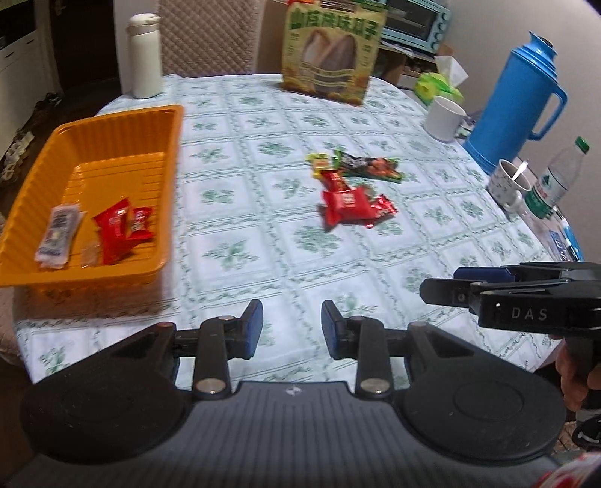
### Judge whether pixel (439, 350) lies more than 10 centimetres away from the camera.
no

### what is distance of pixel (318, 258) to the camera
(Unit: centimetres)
30.1 centimetres

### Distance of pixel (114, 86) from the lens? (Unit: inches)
78.6 inches

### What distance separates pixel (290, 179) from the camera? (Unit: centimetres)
37.3 centimetres

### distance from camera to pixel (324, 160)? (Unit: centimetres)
39.3 centimetres

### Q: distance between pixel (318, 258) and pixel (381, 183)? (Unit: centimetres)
17.9 centimetres

